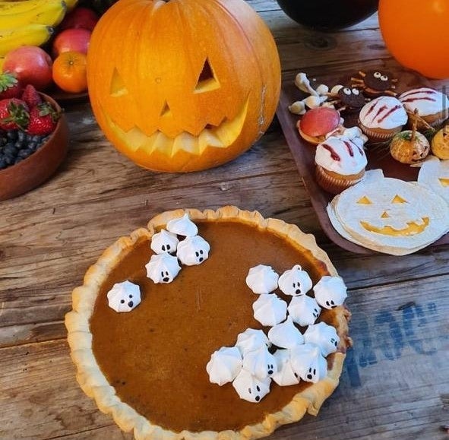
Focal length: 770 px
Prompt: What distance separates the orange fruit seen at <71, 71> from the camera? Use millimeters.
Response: Relative to the camera, the orange fruit seen at <71, 71> sits at a depth of 1049 millimeters.

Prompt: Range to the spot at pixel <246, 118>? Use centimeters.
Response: The distance between the lens and the spot at pixel <246, 118> is 92.0 centimeters.

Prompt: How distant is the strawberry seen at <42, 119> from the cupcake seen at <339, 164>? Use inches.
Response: The cupcake seen at <339, 164> and the strawberry seen at <42, 119> sit about 14.4 inches from each other.

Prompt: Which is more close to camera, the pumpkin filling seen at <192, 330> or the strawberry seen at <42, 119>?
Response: The pumpkin filling seen at <192, 330> and the strawberry seen at <42, 119> differ in depth, and the closer of them is the pumpkin filling.

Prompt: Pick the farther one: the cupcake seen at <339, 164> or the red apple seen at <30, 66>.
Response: Of the cupcake seen at <339, 164> and the red apple seen at <30, 66>, the more remote from the camera is the red apple.

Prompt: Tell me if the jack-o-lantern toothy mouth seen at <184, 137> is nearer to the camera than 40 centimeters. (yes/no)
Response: no

